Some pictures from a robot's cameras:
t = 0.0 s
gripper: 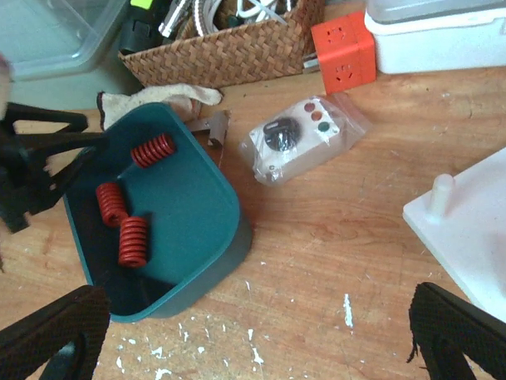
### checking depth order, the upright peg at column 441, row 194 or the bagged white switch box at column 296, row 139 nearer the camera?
the upright peg

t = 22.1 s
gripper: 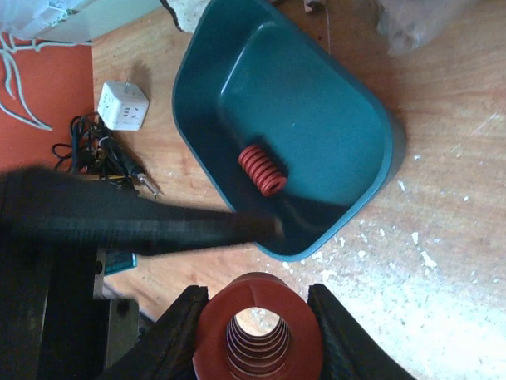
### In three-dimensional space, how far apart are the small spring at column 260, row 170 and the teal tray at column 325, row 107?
around 90 millimetres

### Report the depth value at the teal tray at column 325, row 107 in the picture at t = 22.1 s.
around 306 millimetres

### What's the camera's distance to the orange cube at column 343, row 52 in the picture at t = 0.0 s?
around 338 millimetres

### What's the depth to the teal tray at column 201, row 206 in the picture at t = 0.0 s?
around 377 millimetres

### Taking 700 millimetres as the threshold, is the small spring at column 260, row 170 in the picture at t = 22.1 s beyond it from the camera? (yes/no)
no

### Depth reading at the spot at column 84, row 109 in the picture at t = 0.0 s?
around 560 millimetres

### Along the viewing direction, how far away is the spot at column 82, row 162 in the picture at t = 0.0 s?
around 291 millimetres

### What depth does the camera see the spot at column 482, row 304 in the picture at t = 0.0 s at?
around 233 millimetres

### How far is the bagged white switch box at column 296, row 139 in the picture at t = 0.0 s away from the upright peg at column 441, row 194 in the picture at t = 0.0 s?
around 143 millimetres

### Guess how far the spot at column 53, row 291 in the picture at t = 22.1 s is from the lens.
around 103 millimetres

